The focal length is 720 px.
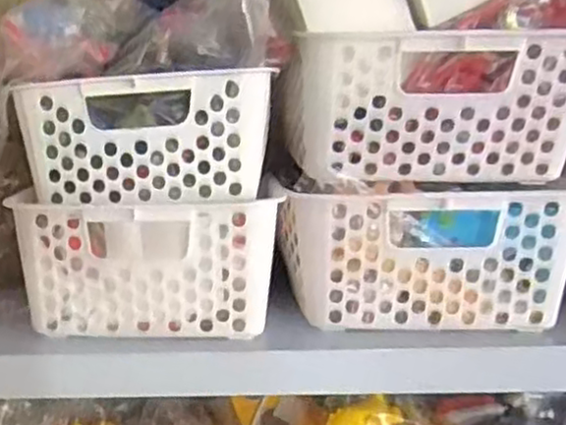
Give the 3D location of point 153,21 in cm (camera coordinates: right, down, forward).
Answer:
(-8.5, -12.3, 46.5)

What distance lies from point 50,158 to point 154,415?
0.27 metres

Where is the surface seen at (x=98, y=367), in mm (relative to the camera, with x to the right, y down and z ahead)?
(-118, 99, 442)

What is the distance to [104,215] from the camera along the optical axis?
0.44 metres

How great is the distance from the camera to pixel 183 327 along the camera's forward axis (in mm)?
463

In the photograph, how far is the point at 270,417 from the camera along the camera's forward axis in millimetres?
579

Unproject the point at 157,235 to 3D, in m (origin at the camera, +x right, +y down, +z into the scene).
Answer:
(-0.079, 0.014, 0.443)

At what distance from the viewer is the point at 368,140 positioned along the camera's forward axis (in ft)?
1.56

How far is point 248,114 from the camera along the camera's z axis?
46.3 centimetres

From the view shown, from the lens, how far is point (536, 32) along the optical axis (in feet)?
1.52

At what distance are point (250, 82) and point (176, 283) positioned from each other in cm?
13.4

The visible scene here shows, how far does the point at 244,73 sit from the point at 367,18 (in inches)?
3.15

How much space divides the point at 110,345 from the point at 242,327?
9.0cm

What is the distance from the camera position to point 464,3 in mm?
463

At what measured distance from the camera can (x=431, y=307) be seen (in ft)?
1.63

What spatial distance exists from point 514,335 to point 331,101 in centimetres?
19.7

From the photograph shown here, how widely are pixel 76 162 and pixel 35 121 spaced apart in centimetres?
3.7

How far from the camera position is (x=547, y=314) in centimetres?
50.7
